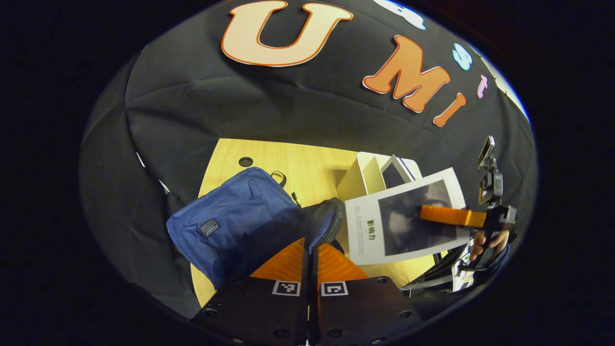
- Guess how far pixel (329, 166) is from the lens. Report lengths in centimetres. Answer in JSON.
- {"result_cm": 68.6}
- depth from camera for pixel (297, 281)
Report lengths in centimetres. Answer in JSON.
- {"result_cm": 7.1}
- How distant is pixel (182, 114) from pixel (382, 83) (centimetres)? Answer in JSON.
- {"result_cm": 71.6}
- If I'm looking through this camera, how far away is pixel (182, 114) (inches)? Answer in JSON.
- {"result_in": 14.8}
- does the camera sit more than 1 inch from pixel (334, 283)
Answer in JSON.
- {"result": true}
